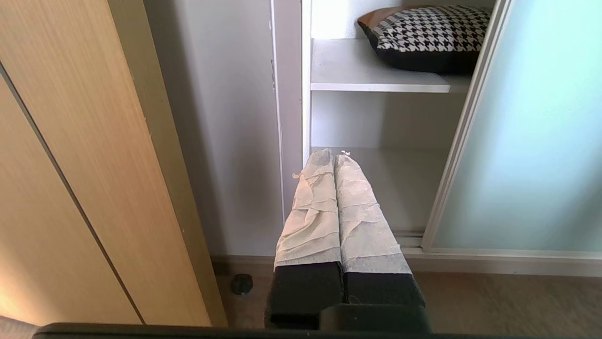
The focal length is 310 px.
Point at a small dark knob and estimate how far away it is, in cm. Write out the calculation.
Position in the image: (241, 284)
Edges: (230, 284), (253, 284)
Apparent span = 253 - 230 = 23 px
Physical span: about 6.3 cm
Distance from the camera = focal length * physical span / apparent span = 310 * 6.3 / 23 = 84.9 cm
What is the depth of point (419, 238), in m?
0.91
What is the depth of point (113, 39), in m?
0.25
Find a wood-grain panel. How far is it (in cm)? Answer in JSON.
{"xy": [80, 164], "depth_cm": 35.3}
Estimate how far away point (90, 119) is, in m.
0.31
